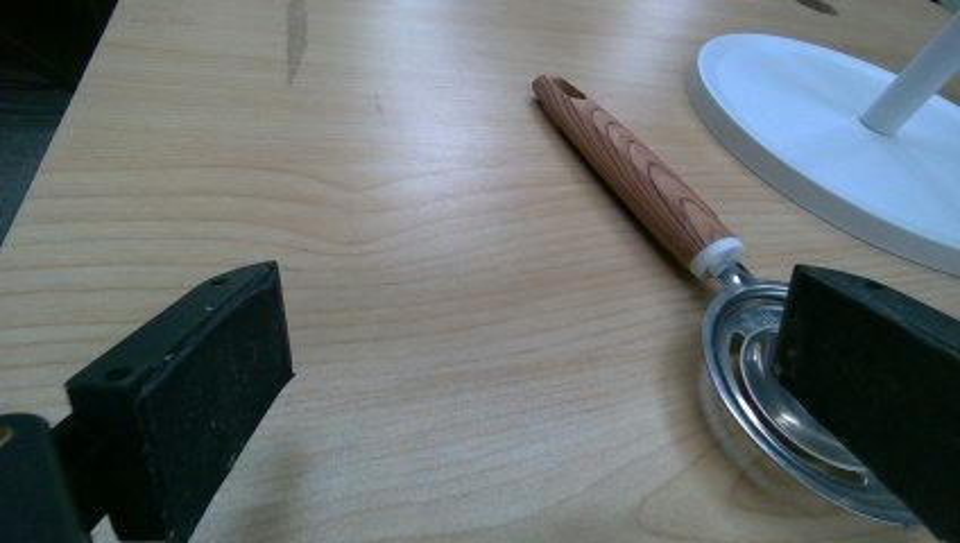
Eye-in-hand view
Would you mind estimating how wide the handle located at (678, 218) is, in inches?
Roughly 0.8 inches.
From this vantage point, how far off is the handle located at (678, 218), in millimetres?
Its depth is about 168 millimetres.
